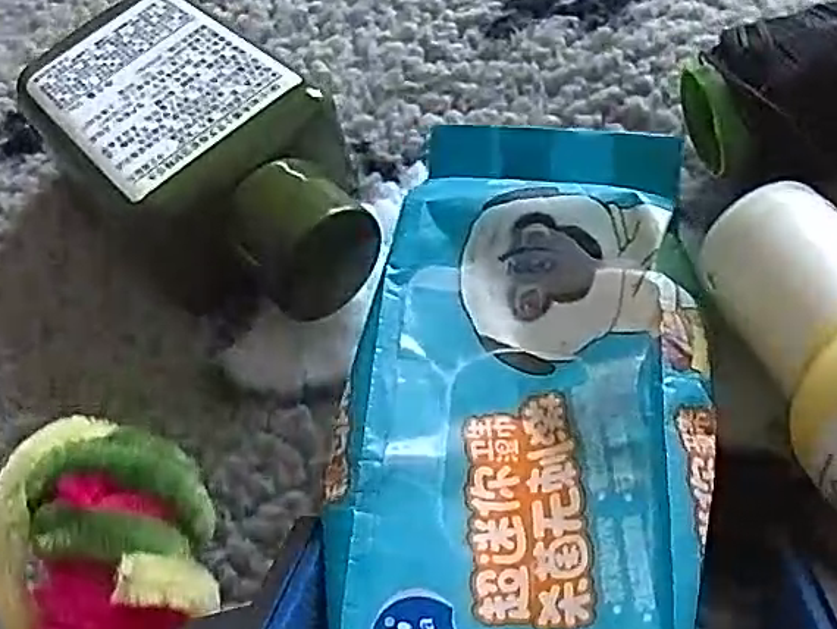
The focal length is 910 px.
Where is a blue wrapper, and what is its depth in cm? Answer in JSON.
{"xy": [523, 453], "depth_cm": 10.9}
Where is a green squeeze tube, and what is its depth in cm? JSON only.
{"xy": [188, 134], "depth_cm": 13.5}
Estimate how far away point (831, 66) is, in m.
0.129
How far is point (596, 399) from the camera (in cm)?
11.2
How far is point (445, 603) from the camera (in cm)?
9.9
